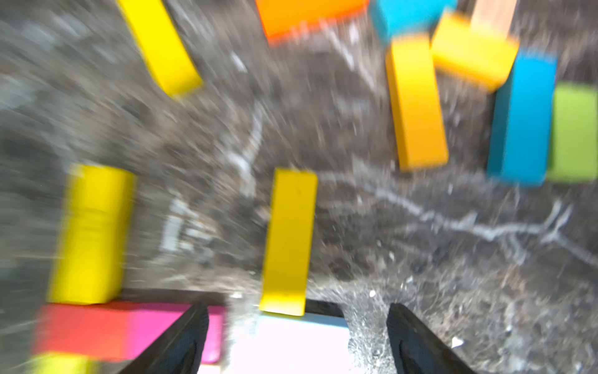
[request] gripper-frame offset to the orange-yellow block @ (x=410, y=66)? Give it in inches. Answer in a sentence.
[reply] The gripper should go 3.4 inches right, 3.8 inches up and 4.8 inches forward.
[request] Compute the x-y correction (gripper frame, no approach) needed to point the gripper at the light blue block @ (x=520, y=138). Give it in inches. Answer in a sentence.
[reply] The sideways and vertical offset from the gripper's axis to the light blue block @ (x=520, y=138) is 6.3 inches right and 2.1 inches up.
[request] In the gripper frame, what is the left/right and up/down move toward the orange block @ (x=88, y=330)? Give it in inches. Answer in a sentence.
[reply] The alignment correction needed for the orange block @ (x=88, y=330) in the gripper's frame is 5.6 inches left and 2.1 inches down.
